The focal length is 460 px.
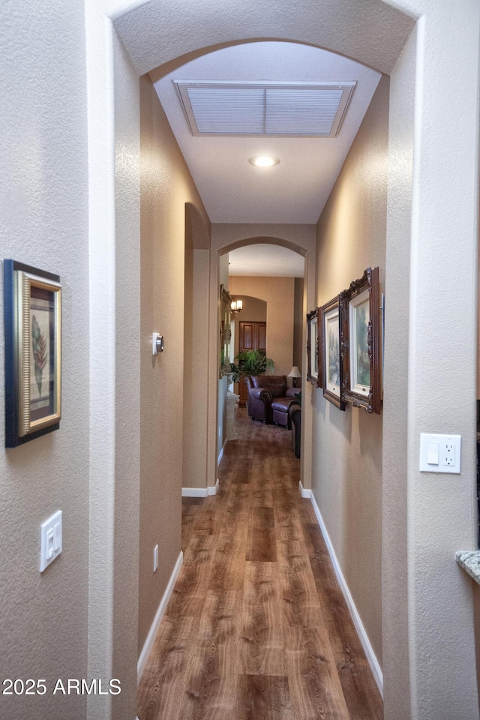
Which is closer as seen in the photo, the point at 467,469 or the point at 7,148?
the point at 7,148

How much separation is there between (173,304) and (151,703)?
1871mm

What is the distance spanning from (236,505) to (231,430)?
314 cm

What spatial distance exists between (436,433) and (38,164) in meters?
1.22

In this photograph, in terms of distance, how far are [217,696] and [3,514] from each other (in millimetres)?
1552

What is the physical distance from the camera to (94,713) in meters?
1.32

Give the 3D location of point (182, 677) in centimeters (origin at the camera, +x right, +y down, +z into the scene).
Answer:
(-25, 141, 202)

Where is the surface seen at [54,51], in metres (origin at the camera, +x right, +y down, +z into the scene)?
(-0.44, -0.74, 1.08)

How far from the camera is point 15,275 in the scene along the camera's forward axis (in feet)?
2.88

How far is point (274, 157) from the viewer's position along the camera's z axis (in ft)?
9.26

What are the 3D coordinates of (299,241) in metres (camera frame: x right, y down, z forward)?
(0.59, -1.17, 4.47)

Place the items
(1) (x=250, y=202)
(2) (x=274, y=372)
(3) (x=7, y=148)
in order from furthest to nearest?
(2) (x=274, y=372)
(1) (x=250, y=202)
(3) (x=7, y=148)

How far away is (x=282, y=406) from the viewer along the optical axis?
8398 mm

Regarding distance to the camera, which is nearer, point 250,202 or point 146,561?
point 146,561

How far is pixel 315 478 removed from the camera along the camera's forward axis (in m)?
4.23

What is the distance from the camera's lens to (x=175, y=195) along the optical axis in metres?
2.64

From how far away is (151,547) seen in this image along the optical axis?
2.18 m

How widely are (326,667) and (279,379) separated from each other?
280 inches

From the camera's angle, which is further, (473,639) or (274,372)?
(274,372)

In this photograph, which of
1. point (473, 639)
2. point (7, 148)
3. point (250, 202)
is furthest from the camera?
point (250, 202)

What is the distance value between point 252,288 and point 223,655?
8008 mm

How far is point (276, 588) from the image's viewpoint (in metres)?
2.78

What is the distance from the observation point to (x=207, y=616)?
250 centimetres
